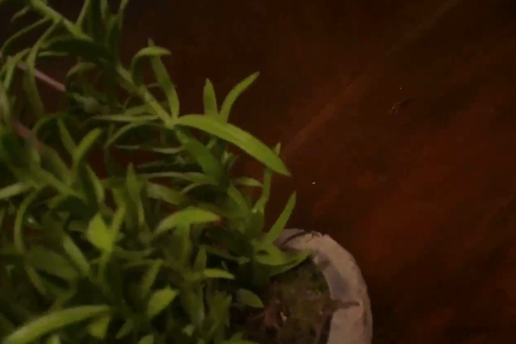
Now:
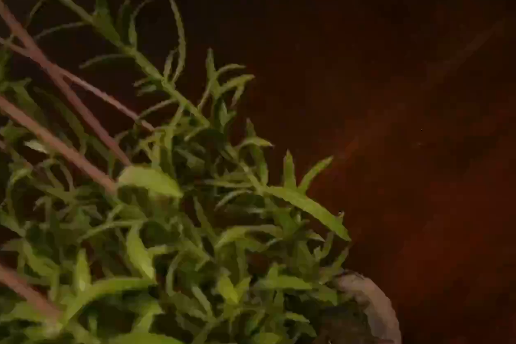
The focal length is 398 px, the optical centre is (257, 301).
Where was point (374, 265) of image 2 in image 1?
[345, 231]
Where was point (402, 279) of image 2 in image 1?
[379, 246]
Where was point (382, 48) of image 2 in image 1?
[351, 5]
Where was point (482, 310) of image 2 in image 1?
[471, 276]
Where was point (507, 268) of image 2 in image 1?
[498, 225]
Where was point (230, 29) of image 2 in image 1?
out of view
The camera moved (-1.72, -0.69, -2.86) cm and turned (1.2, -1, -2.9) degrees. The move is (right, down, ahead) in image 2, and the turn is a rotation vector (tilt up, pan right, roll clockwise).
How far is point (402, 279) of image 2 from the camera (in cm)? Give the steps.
In image 1: (379, 246)
Lens distortion: small
With the camera's turn undone = (379, 246) rotated by (-1.2, 1, 2.9) degrees = (389, 261)
Disparity in y = 261 - 279 = -18 px
Pixels from centre = 261 - 301 = -40 px
Depth = (focal length × move down - pixels from centre × move ahead) / disparity = (398 × (-0.69) - (-40) × (-2.86)) / (-18) = (-274.62 - 114.4) / (-18) = -389.02 / (-18) = 21.6 cm
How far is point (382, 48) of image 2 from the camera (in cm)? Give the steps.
In image 1: (351, 5)
Lens distortion: too large to triangulate
Depth ≈ 33.4 cm
